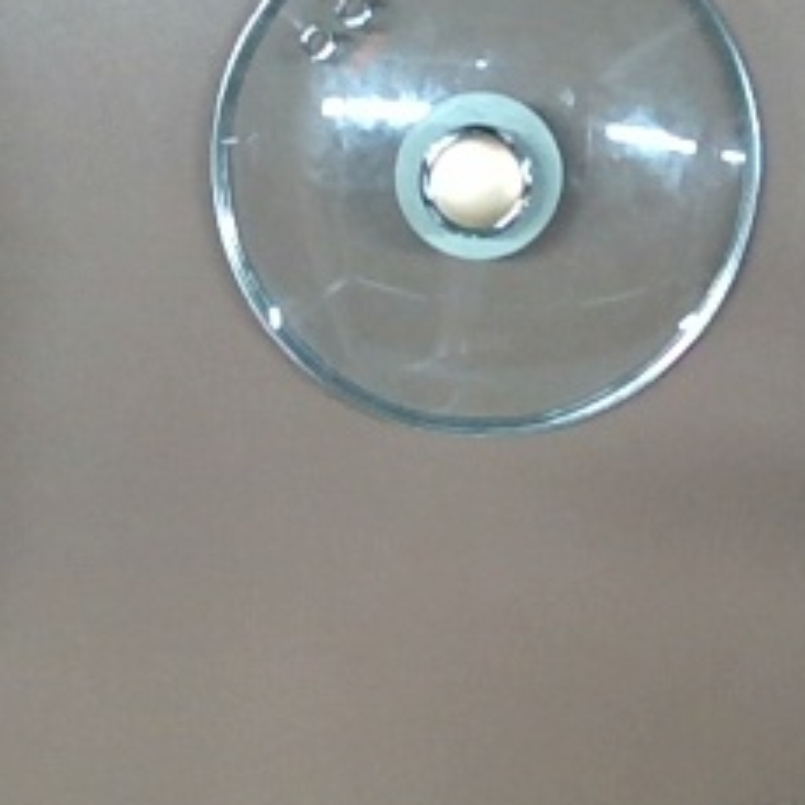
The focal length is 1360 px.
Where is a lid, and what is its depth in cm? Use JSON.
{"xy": [488, 162], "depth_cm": 54.6}
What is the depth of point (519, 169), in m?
0.551
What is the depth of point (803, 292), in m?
0.610
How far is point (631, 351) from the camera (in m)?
0.616
